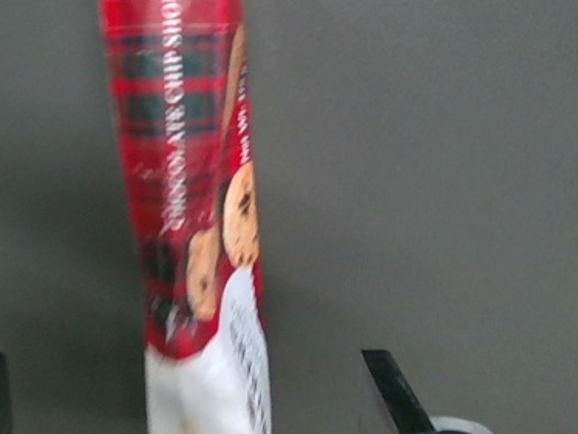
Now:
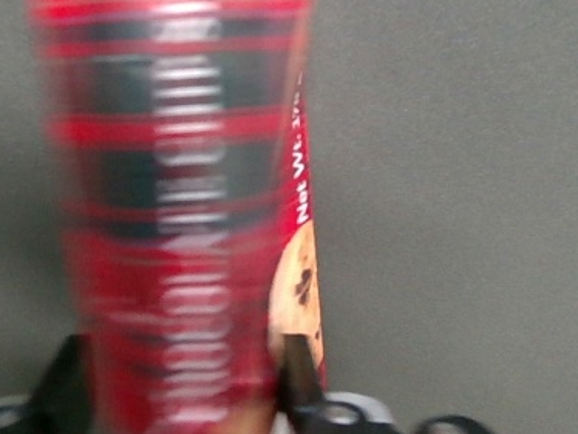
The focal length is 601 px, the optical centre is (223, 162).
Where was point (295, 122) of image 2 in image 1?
[241, 97]
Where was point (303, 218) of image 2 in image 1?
[245, 159]
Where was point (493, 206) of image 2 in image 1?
[373, 159]
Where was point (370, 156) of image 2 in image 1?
[291, 123]
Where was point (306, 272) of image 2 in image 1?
[247, 195]
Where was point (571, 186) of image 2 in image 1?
[426, 148]
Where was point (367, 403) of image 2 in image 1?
moved
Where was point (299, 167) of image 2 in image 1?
[242, 126]
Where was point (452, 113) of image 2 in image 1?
[345, 96]
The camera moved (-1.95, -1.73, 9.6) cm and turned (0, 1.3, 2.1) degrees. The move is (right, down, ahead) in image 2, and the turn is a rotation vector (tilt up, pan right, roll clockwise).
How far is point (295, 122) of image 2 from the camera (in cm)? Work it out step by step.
In image 1: (241, 97)
Lens distortion: small
Without the rotation = (241, 97) rotated by (0, -1.3, -2.1) degrees = (225, 97)
Disparity in x = 225 − 295 = -70 px
Pixels from centre = 225 − 223 = 2 px
Depth = (focal length × move right − pixels from centre × move ahead) ÷ disparity = (601 × (-1.95) − 2 × 9.6) ÷ (-70) = (-1171.95 − 19.2) ÷ (-70) = -1191.15 ÷ (-70) = 17.0 cm
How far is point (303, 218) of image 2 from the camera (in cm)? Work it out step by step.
In image 1: (245, 159)
Lens distortion: small
Without the rotation = (245, 159) rotated by (0, -1.3, -2.1) degrees = (231, 158)
Disparity in x = 231 − 303 = -72 px
Pixels from centre = 231 − 223 = 8 px
Depth = (focal length × move right − pixels from centre × move ahead) ÷ disparity = (601 × (-1.95) − 8 × 9.6) ÷ (-72) = (-1171.95 − 76.8) ÷ (-72) = -1248.75 ÷ (-72) = 17.3 cm
